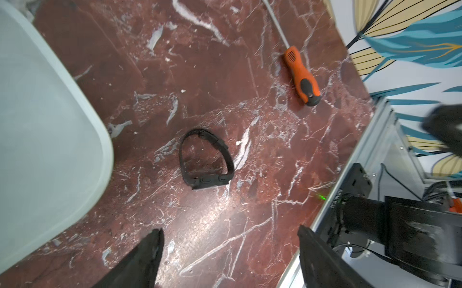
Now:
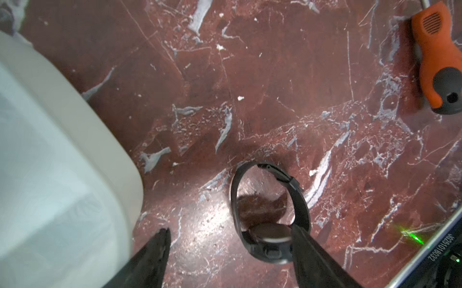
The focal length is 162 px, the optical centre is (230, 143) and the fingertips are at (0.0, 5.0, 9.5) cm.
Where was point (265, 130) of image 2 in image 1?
[202, 112]
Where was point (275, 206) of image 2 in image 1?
[214, 166]
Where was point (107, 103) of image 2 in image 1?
[85, 87]
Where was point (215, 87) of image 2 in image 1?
[165, 83]
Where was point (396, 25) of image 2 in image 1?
[276, 57]
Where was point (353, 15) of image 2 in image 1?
[250, 49]
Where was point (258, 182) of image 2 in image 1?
[200, 149]
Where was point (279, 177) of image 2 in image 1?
[211, 138]
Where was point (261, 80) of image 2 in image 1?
[196, 81]
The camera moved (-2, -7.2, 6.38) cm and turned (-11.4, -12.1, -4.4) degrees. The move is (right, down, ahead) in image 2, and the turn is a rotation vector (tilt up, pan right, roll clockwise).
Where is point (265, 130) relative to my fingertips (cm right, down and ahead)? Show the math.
Match in image 1: (202, 112)
Lens distortion: small
Corrected for the turn = (202, 112) rotated by (11.4, 12.1, 4.4) degrees = (240, 76)
Parallax in y = 76 − 130 = -54 px
Pixels from centre = 76 − 143 = -67 px
Depth = (focal length × move down − pixels from centre × move ahead) / parallax = (162 × (-7.2) − (-67) × 6.38) / (-54) = (-1166.4 − (-427.46)) / (-54) = -738.94 / (-54) = 13.7 cm
Right of the camera = (x − centre x) × depth / focal length = (265 − 230) × 13.7 / 162 = 3.0 cm
Down from the camera = (y − centre y) × depth / focal length = (130 − 143) × 13.7 / 162 = -1.1 cm
From the fingertips = (right, down, depth) − fingertips = (3.0, -1.1, 13.7) − (0.0, 5.0, 9.5) = (3.0, -6.1, 4.2) cm
Between the fingers? no
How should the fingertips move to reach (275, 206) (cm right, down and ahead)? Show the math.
Match in image 1: (214, 166)
Lens distortion: small
Corrected for the turn = (214, 166) rotated by (11.4, 12.1, 4.4) degrees = (248, 134)
Parallax in y = 134 − 206 = -72 px
Pixels from centre = 134 − 143 = -9 px
Depth = (focal length × move down − pixels from centre × move ahead) / parallax = (162 × (-7.2) − (-9) × 6.38) / (-72) = (-1166.4 − (-57.42)) / (-72) = -1108.98 / (-72) = 15.4 cm
Right of the camera ≈ 4.3 cm
Down from the camera ≈ 5.6 cm
From the fingertips = (right, down, depth) − fingertips = (4.3, 5.6, 15.4) − (0.0, 5.0, 9.5) = (4.3, 0.6, 5.9) cm
Between the fingers? no
